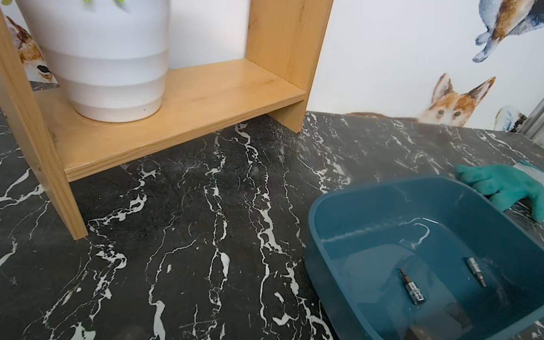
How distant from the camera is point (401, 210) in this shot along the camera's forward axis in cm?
35.0

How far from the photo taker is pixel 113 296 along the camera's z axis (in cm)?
23.5

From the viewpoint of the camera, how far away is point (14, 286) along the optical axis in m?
0.229

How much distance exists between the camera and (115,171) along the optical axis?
0.350 m

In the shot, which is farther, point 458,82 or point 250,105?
point 458,82

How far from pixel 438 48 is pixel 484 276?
0.443 meters

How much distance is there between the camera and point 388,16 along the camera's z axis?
1.708 ft

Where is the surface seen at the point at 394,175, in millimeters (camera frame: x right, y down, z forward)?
(207, 10, 453)

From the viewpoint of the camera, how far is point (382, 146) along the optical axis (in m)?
0.516

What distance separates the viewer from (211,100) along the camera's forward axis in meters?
0.383

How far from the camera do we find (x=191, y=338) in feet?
0.719

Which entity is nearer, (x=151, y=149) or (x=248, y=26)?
(x=151, y=149)

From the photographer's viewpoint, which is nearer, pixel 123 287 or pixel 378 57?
pixel 123 287

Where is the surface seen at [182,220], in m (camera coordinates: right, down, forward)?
(-0.102, 0.055, 0.310)

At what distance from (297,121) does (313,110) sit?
0.133 metres

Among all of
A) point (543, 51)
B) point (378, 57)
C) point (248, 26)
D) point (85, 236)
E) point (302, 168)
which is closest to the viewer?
point (85, 236)

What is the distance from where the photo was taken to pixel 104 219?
29.4 cm

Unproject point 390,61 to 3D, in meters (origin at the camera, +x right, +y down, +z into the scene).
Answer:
(0.244, -0.207, 0.571)

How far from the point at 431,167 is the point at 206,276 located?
0.435 meters

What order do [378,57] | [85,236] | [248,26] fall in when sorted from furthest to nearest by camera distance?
[378,57] > [248,26] > [85,236]

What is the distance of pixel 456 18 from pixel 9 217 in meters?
0.747

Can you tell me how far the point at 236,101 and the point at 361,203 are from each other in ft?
0.703

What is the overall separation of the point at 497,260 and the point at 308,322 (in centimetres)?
25.4
